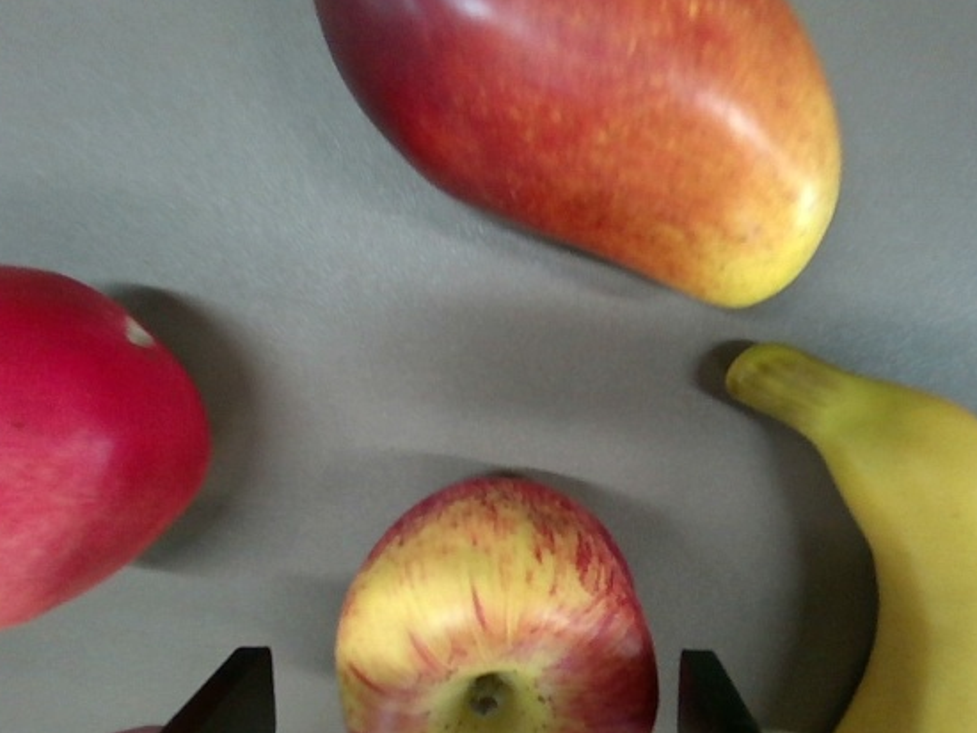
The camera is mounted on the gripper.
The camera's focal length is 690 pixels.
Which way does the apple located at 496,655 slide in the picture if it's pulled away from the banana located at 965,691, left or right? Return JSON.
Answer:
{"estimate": "left"}
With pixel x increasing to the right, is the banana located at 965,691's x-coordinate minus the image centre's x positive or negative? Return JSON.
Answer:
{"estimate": "positive"}
